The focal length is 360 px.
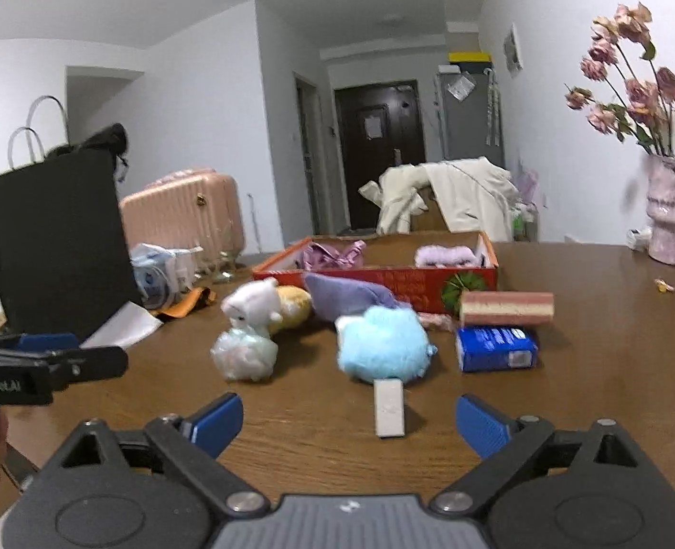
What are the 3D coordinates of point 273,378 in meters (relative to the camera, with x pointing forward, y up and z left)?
(0.352, -0.106, 0.066)

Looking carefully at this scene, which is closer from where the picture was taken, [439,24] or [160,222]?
[160,222]

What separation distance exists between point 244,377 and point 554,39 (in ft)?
5.887

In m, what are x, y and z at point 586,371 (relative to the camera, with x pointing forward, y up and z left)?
(0.274, -0.088, -0.243)

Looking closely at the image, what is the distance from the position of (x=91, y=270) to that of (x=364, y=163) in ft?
15.458

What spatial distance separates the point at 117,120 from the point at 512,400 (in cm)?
425.4

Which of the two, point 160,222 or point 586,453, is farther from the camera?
point 160,222

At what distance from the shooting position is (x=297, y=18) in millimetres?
3081

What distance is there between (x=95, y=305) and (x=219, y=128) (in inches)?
112.67

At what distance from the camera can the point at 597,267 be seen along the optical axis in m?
0.548

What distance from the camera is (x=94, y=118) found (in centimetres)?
315.2

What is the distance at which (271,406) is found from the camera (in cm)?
30.5

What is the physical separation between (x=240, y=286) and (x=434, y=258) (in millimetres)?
377

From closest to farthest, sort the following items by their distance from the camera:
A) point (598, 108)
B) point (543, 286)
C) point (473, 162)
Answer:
point (543, 286)
point (598, 108)
point (473, 162)

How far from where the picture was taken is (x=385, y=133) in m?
4.664

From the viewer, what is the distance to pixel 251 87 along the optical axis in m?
2.741

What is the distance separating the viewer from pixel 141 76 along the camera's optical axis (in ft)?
9.531

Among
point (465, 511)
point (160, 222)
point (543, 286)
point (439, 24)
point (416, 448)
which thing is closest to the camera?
point (465, 511)

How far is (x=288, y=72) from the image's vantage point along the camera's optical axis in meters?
3.276

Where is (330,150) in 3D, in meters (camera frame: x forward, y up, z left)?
(4.628, 1.688, 0.107)

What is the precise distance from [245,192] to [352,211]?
232.4 centimetres

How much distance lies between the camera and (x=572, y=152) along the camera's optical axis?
49.86 inches

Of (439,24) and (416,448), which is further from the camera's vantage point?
(439,24)
